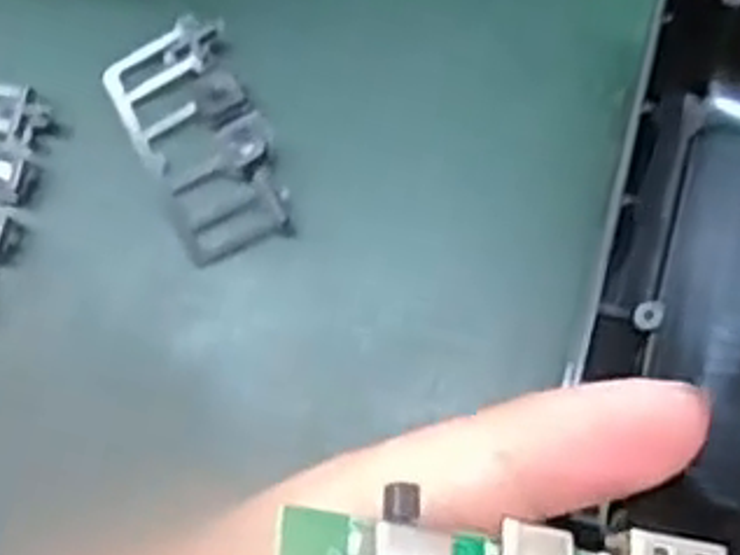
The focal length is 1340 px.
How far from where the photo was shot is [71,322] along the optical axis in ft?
0.965

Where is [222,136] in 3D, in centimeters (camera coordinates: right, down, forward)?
(-3.2, -3.1, 29.4)

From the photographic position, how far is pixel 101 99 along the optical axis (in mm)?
305

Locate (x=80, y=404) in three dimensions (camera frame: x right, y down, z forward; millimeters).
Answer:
(-61, 27, 288)

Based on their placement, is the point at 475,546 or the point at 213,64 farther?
the point at 213,64

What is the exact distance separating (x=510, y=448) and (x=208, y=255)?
0.147m

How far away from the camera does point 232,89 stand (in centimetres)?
29.7

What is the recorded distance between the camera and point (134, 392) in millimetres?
288

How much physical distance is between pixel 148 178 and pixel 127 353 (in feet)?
0.129

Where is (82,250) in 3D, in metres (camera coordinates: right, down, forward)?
(-0.063, -0.006, 0.298)

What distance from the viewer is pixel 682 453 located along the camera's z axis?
0.158m

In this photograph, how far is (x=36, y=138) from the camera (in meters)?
0.299

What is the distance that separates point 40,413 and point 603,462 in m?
0.161

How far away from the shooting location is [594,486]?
16.0 cm

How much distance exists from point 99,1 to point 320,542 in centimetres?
20.9

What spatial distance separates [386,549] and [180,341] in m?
0.167

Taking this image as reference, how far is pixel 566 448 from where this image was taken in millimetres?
160

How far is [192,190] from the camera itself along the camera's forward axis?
29.9cm

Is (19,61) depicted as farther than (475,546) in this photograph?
Yes

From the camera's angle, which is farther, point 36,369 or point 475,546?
point 36,369

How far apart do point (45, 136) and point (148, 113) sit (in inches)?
0.92
